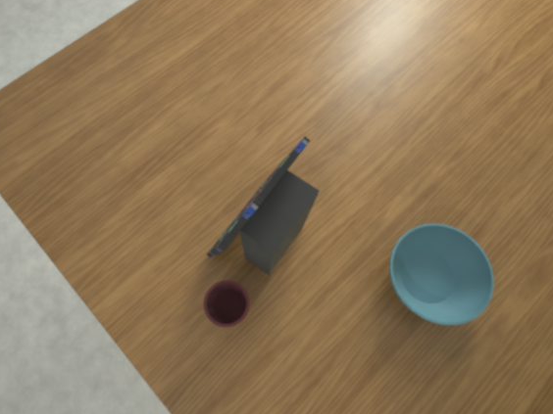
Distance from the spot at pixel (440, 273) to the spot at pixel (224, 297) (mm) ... 320 millimeters
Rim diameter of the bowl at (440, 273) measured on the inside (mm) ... 132 millimeters
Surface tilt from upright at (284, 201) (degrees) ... 90 deg
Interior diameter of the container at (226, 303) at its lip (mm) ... 51 millimeters
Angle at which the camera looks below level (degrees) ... 69 deg
